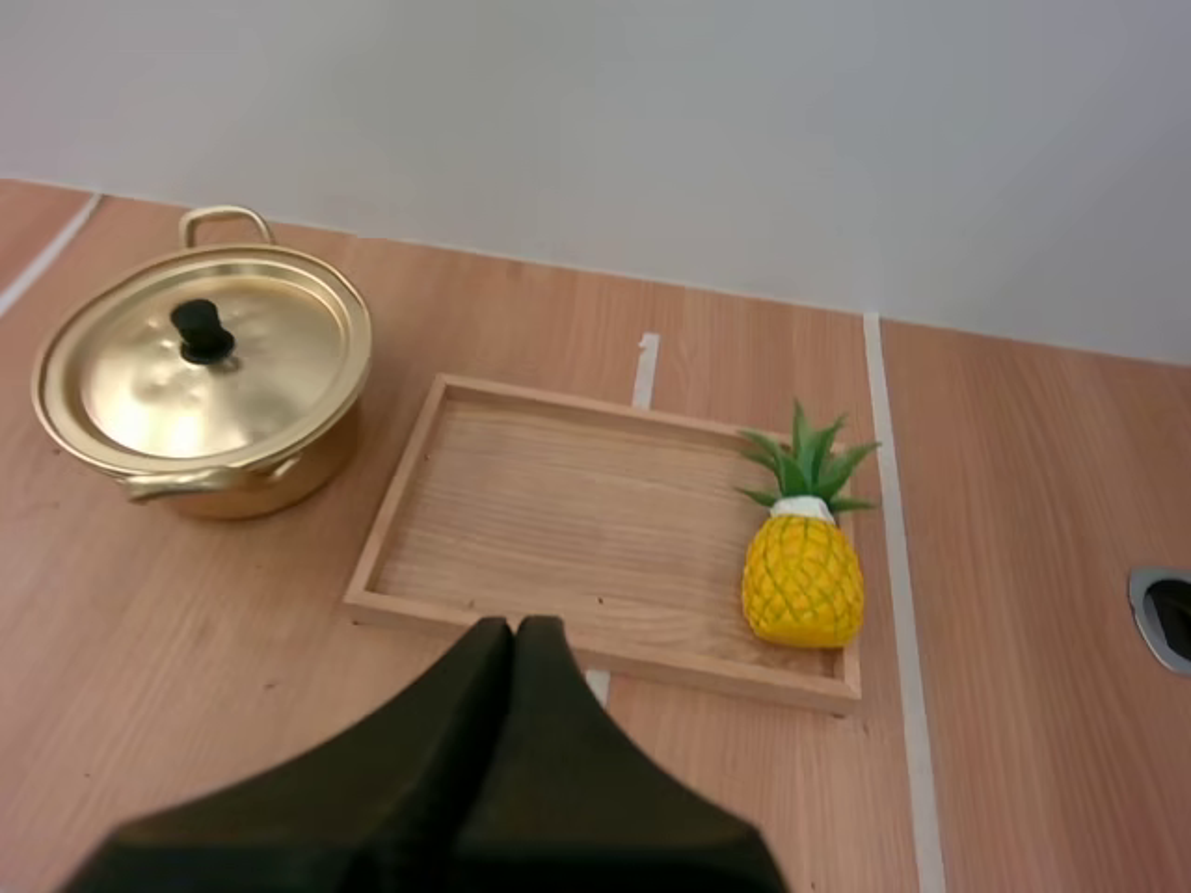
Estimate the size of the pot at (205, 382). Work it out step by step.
Real size: about 16.6 cm
Edge pixels: (109, 288), (339, 466)
Size in pixels = sqrt((339 - 109)^2 + (466 - 288)^2) = 291 px
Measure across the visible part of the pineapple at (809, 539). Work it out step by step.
Real size: about 12.1 cm
Edge pixels: (809, 423), (809, 646)
Size in pixels = 646 - 423 = 223 px
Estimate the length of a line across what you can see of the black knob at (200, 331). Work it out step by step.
Real size: about 3.3 cm
Edge pixels: (185, 301), (215, 361)
Size in pixels = sqrt((215 - 185)^2 + (361 - 301)^2) = 67 px
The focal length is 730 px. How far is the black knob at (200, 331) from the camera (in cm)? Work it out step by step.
Distance from the camera = focal length * real size / size in pixels = 730 * 3.3 / 67 = 36.0 cm
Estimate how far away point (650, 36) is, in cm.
41.7
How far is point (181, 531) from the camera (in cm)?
40.6
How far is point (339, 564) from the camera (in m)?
0.40
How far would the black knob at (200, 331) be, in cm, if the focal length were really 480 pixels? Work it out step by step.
Distance from the camera = focal length * real size / size in pixels = 480 * 3.3 / 67 = 23.6 cm
